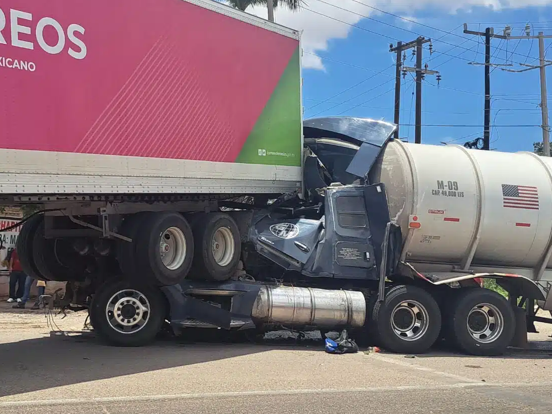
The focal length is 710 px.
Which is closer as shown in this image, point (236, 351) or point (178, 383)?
point (178, 383)

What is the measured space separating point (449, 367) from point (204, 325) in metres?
3.35

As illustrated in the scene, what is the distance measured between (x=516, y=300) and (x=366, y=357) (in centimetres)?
343

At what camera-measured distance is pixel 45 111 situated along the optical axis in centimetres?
770

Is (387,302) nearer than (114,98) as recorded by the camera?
No

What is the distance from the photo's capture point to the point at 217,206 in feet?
35.2

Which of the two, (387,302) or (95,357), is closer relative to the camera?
(95,357)

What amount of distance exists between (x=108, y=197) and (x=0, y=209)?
326 inches

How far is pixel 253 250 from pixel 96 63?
3.94 metres

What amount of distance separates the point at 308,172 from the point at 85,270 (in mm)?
4078

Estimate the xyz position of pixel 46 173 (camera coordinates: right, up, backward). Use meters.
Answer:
(-2.53, 0.37, -7.71)

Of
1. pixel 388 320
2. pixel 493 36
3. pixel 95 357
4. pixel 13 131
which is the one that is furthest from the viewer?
pixel 493 36

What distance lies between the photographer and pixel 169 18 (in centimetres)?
944

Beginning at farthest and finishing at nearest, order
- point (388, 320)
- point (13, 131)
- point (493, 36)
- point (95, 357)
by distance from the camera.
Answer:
point (493, 36) → point (388, 320) → point (95, 357) → point (13, 131)

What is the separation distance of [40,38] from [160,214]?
111 inches

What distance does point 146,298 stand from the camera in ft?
31.9

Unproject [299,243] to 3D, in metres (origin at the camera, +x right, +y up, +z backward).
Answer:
(0.36, -0.55, -10.84)

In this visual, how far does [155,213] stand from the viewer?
9381 mm

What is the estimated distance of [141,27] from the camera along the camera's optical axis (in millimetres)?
8998

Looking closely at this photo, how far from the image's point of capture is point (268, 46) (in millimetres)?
11363

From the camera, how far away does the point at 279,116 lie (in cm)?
1156

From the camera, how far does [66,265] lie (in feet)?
34.2

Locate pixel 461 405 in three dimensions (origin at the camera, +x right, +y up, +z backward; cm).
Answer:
(180, -192, -704)
